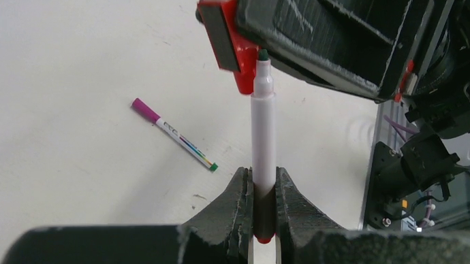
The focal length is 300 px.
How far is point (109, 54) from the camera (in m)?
0.408
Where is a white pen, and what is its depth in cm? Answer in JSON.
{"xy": [262, 95], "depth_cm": 9.9}
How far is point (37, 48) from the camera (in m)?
0.361
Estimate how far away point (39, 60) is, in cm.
35.4
